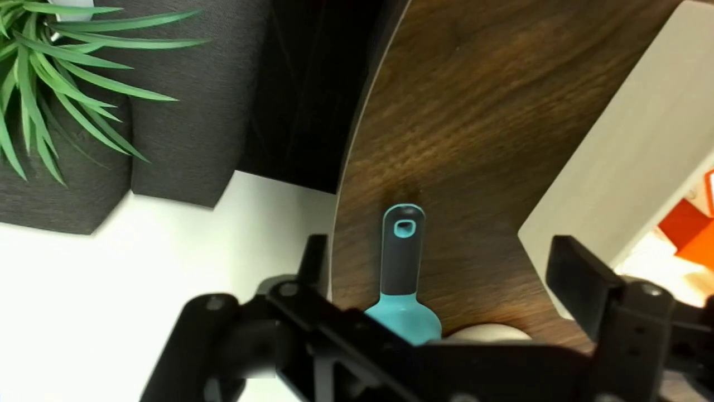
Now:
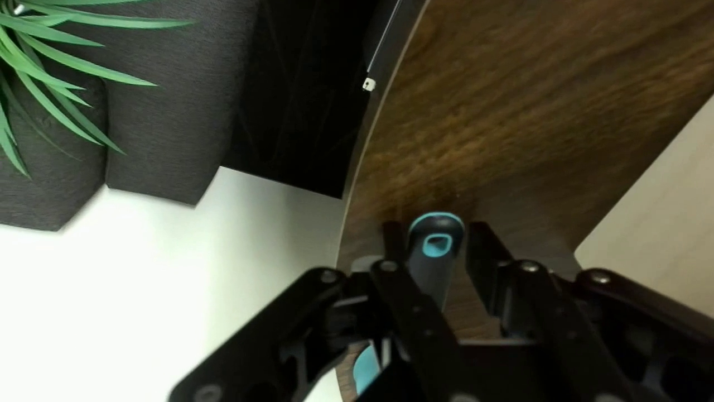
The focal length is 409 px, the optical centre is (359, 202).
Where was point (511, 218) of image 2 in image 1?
[464, 207]
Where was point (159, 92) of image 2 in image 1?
[178, 104]
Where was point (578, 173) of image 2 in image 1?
[511, 171]
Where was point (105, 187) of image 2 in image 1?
[130, 193]
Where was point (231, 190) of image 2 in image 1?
[246, 192]
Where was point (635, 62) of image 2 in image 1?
[541, 89]
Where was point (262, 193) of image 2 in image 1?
[275, 194]
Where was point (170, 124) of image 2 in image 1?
[189, 133]
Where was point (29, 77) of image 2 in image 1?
[66, 97]
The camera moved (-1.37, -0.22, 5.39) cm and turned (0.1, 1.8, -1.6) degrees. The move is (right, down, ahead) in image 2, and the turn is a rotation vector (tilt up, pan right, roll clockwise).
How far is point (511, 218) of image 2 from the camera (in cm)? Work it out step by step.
Same point in image 1: (464, 207)
Lens distortion: small
Without the rotation = (464, 207) rotated by (-0.1, -1.8, 1.6) degrees = (450, 210)
Parallax in x = 450 − 511 = -61 px
Pixels from centre = 450 − 359 = 91 px
Depth = (focal length × move right − pixels from centre × move ahead) ÷ parallax = (409 × (-1.37) − 91 × 5.39) ÷ (-61) = (-560.33 − 490.49) ÷ (-61) = -1050.82 ÷ (-61) = 17.2 cm
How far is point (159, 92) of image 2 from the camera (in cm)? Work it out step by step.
Same point in image 1: (178, 104)
Lens distortion: small
Without the rotation = (178, 104) rotated by (-0.1, -1.8, 1.6) degrees = (165, 98)
Parallax in x = 165 − 159 = 6 px, too small to triangulate
Depth ≈ 77.2 cm
